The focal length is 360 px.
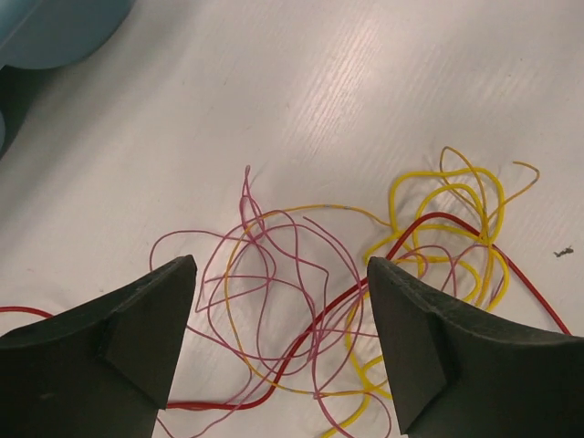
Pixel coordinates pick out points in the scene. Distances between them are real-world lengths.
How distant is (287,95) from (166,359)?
17.5cm

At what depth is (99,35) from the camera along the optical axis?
0.224 m

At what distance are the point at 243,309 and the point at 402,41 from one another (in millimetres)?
202

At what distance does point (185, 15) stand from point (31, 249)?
18.8 cm

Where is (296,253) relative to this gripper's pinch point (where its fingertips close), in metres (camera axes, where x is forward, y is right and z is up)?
(0.082, 0.007, -0.003)

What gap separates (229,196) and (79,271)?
4.46 inches

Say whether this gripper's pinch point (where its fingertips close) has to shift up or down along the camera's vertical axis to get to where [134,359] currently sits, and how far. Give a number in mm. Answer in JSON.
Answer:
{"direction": "down", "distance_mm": 21}

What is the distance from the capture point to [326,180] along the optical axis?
0.756ft

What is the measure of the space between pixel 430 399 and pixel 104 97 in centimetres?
25.4

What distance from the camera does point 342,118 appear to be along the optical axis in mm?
230

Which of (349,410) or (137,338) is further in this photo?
(349,410)

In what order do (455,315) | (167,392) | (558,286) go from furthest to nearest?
(558,286) > (167,392) > (455,315)

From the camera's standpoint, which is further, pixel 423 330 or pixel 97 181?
pixel 97 181

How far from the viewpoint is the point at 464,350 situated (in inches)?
2.67

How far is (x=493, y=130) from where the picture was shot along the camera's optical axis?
0.226 metres

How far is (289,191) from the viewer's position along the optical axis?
231 mm

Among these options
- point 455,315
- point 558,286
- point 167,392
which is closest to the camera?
point 455,315

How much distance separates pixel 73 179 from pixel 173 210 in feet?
0.237

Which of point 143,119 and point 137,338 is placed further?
point 143,119

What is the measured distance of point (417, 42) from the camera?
8.94 inches

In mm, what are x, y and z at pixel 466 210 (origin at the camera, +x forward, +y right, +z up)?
(227, 110, 9)

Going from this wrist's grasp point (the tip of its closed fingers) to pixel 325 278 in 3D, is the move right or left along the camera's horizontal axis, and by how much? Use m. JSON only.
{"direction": "right", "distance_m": 0.026}

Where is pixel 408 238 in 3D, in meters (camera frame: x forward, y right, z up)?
(0.227, 0.072, -0.009)

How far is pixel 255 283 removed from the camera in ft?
0.763

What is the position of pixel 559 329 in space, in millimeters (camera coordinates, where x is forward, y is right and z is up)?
(226, 170, -68)

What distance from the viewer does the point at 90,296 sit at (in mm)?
238

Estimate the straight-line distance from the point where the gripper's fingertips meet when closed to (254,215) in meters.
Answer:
0.088
